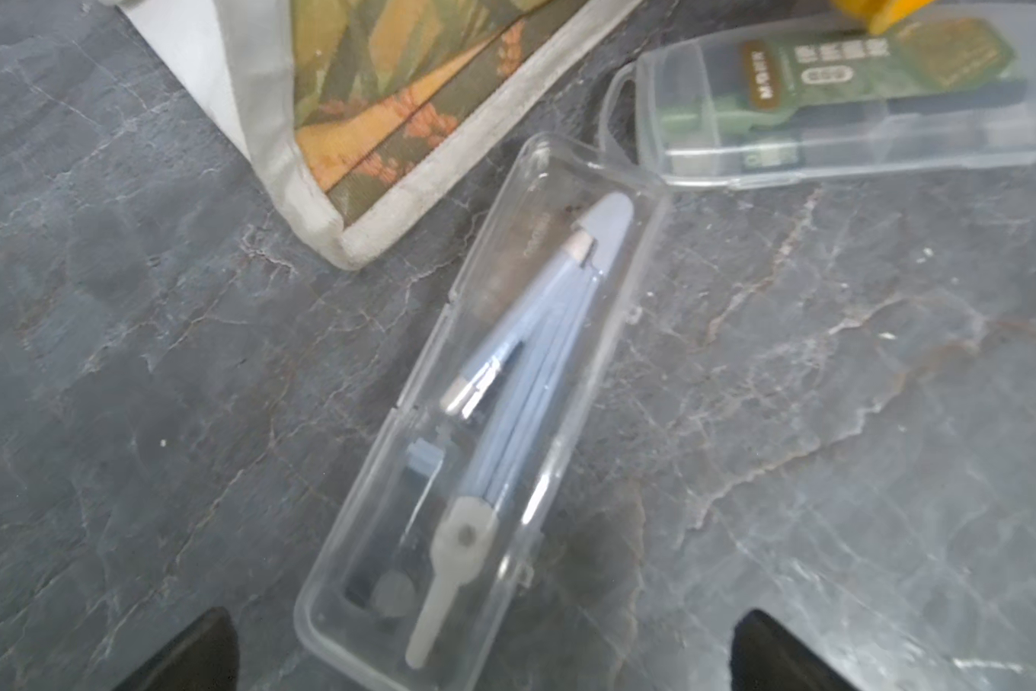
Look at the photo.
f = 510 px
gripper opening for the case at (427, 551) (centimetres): 4.8
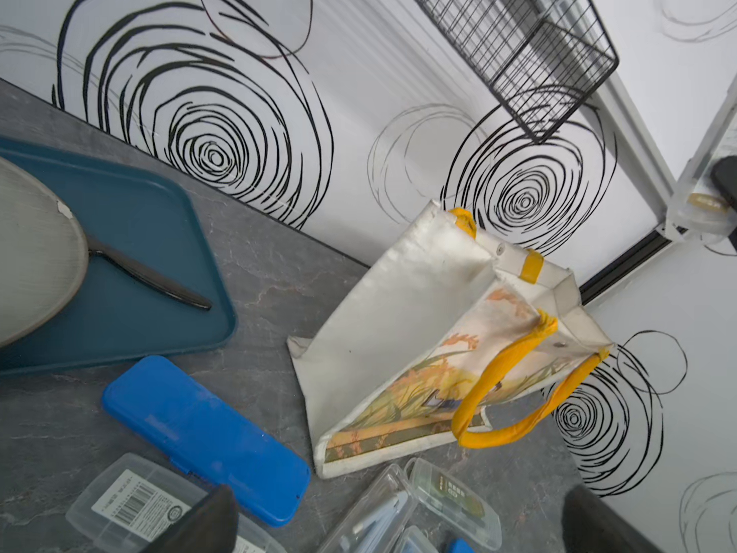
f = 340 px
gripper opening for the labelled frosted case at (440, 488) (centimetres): 4.6
